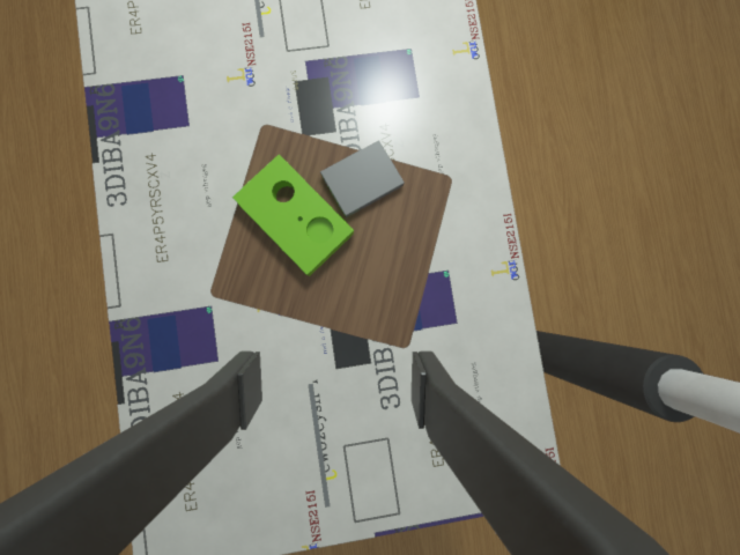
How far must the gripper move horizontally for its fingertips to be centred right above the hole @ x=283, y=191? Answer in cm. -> 20
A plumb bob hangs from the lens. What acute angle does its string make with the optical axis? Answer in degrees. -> 4
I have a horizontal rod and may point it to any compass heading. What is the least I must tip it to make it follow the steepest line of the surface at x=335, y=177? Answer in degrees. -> 0
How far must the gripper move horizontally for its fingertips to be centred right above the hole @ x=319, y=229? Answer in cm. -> 13
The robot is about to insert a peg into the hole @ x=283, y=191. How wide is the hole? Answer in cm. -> 3
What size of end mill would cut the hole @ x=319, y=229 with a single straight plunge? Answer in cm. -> 4
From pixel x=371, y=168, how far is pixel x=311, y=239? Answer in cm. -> 13
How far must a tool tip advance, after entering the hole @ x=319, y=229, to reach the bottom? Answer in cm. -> 1
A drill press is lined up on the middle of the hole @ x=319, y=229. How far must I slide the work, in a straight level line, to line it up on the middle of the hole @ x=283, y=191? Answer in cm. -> 7
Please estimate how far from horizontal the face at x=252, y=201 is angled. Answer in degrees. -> 0
